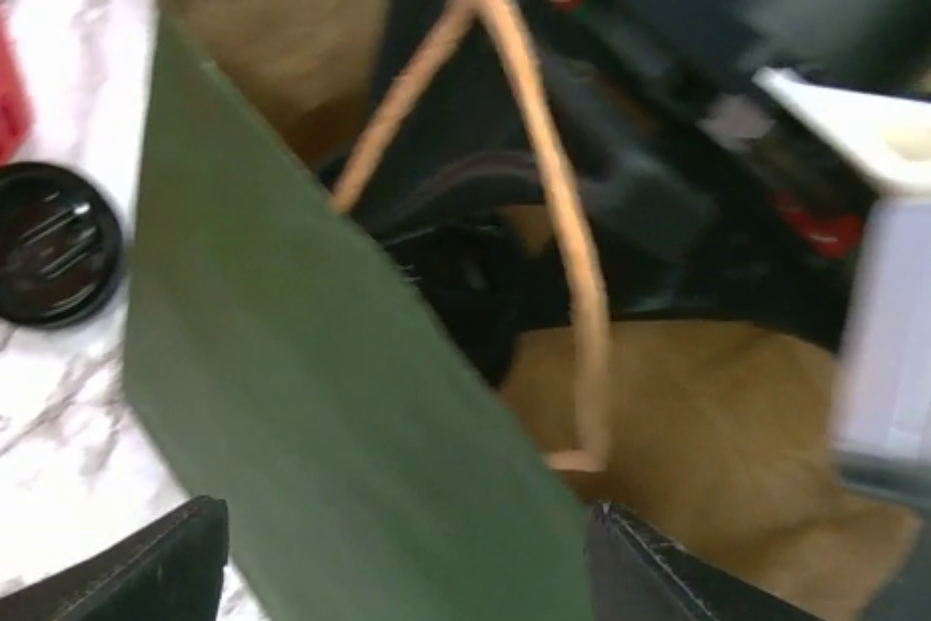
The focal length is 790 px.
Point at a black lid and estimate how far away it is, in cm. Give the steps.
Position in the image: (34, 232)
Opposite edges: (36, 162), (36, 326)
Span in the image = 326 − 162 = 164 px
Real span ≈ 8.9 cm
Depth = focal length × real span ÷ span in the image = 790 × 8.9 ÷ 164 = 42.9 cm
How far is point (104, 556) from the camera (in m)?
0.11
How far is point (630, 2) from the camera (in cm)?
14.4
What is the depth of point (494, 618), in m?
0.23
